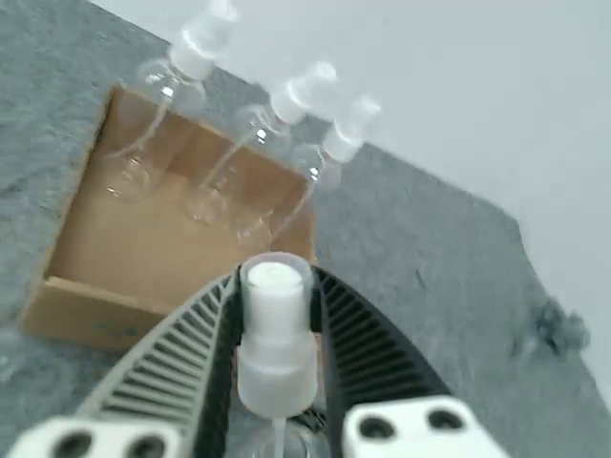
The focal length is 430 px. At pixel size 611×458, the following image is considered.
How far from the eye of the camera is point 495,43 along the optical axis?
0.523 meters

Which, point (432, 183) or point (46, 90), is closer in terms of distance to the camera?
point (46, 90)

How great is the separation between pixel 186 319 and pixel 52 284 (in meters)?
0.107

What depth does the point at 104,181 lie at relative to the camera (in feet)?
0.982

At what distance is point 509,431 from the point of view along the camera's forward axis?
419mm

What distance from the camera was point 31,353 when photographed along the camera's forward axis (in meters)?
0.215

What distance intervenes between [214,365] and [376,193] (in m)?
0.469

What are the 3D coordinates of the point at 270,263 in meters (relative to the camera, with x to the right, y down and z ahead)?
(-0.011, 0.010, 0.132)

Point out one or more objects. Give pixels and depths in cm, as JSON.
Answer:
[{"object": "box floor", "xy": [144, 242], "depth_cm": 29.3}]

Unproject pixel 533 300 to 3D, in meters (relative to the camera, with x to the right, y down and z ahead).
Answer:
(0.338, 0.104, 0.643)

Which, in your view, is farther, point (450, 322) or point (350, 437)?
point (450, 322)

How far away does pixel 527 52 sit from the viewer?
1.781ft

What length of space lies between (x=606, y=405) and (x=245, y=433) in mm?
562

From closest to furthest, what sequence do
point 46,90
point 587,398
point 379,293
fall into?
point 46,90 < point 379,293 < point 587,398

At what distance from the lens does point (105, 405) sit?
0.080 metres

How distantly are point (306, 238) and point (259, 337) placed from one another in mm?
198

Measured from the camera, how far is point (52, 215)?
265 millimetres

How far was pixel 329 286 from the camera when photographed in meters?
0.127
